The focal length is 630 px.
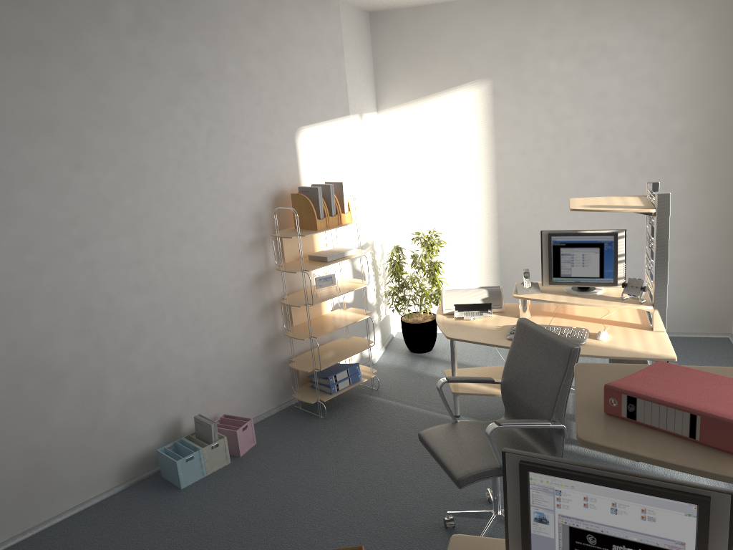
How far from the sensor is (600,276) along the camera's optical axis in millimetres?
4064

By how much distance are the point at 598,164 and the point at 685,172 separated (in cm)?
69

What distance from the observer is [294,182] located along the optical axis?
4768 millimetres

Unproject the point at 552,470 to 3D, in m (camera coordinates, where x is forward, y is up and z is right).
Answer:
(1.55, -0.48, 0.46)

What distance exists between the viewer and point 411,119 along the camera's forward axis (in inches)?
227

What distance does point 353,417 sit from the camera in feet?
15.3

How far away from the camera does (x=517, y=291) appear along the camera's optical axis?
4.25 m

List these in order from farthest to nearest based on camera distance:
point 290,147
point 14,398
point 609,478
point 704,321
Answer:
point 704,321
point 290,147
point 14,398
point 609,478

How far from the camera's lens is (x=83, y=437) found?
12.5 ft

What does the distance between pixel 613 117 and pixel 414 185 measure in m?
1.80

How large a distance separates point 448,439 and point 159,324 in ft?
6.68

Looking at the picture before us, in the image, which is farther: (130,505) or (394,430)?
(394,430)

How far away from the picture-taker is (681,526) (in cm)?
143

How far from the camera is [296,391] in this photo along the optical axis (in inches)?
191

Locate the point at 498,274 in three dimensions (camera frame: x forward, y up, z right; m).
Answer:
(5.92, 0.00, 1.23)

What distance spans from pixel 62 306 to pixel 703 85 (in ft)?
16.2

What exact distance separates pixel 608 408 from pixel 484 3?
15.4 ft

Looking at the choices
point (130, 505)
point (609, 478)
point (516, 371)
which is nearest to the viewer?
point (609, 478)

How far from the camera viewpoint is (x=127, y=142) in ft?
12.5

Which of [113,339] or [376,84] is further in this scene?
[376,84]

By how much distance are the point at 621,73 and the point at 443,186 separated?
1.74 metres

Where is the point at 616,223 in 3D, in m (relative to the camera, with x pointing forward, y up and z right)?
(5.50, 0.44, 2.17)
